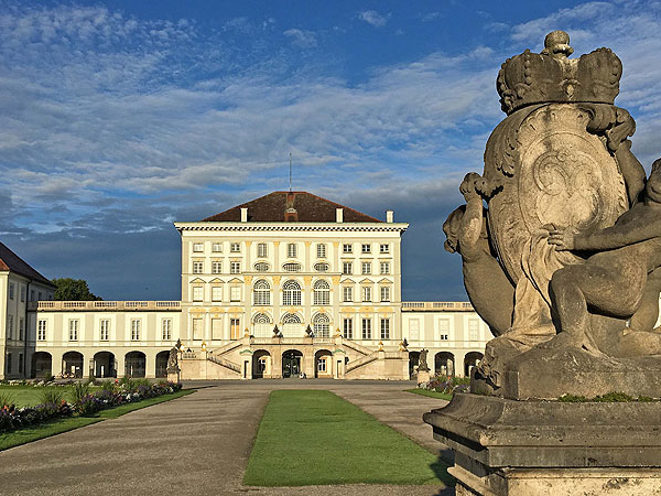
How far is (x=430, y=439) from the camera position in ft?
45.0

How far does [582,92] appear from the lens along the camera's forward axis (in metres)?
4.48

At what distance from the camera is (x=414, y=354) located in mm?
69536

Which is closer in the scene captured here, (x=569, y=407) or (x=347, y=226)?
(x=569, y=407)

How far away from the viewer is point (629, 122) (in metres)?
4.40

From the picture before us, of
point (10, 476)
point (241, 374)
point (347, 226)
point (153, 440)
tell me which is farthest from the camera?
point (347, 226)

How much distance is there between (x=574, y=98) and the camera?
449 cm

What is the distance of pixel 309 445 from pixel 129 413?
10586 millimetres

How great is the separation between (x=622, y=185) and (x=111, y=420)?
17243 mm

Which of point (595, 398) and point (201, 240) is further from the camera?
point (201, 240)

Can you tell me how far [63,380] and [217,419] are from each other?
40.1 meters

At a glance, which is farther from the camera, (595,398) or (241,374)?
(241,374)

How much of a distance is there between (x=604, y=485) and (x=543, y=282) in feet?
3.76

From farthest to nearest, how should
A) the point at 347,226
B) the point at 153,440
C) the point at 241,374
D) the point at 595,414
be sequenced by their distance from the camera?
the point at 347,226
the point at 241,374
the point at 153,440
the point at 595,414

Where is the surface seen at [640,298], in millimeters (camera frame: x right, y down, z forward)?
(1643, 266, 4107)

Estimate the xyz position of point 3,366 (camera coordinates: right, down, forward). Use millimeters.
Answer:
(-25824, 9373, 63033)

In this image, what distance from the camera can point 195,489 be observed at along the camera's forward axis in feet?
29.1

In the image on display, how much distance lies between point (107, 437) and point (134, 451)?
273 centimetres

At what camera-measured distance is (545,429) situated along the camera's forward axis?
3.56 meters

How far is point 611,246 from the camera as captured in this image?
13.3 feet

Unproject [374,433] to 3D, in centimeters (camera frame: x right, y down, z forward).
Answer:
(82, 350, 1479)

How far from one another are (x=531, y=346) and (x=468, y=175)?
1075 millimetres

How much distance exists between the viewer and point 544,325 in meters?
4.30
